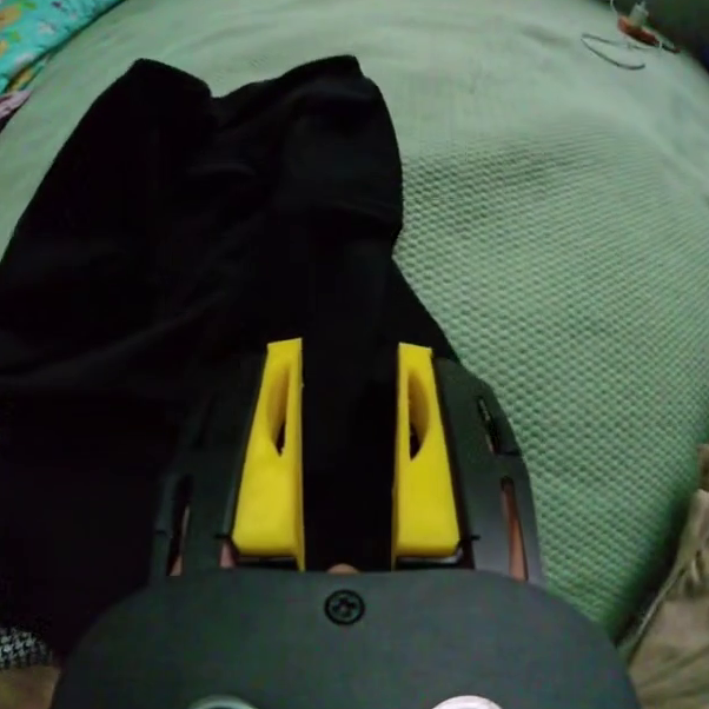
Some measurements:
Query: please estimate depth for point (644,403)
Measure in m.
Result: Looks like 0.200m.
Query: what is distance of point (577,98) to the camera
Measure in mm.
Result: Estimated at 290mm.
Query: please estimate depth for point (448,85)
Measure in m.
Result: Approximately 0.282m.
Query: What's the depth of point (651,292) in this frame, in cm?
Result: Estimated at 22.1cm.
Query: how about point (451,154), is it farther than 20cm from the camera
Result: yes
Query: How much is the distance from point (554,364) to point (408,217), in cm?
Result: ~15.4cm
